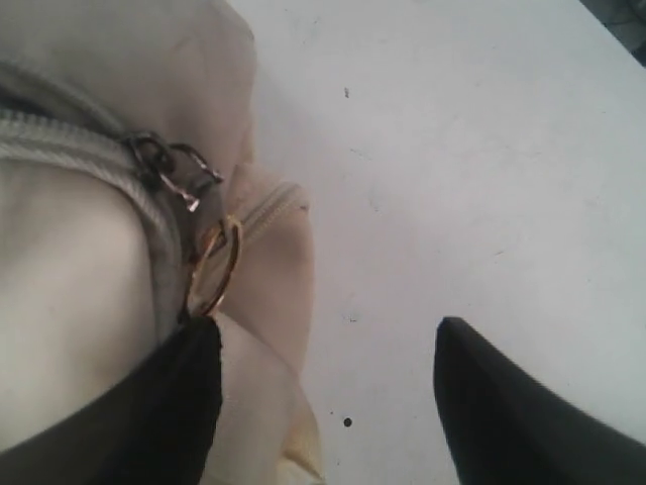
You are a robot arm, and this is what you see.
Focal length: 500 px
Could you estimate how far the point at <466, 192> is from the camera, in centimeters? approx. 32.1 cm
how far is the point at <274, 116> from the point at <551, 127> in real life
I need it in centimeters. approx. 21.7 cm
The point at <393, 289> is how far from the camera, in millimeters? approx. 277 mm
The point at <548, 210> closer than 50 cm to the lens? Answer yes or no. yes
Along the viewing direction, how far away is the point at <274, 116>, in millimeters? approx. 287 mm
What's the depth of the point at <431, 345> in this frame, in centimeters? approx. 27.3 cm
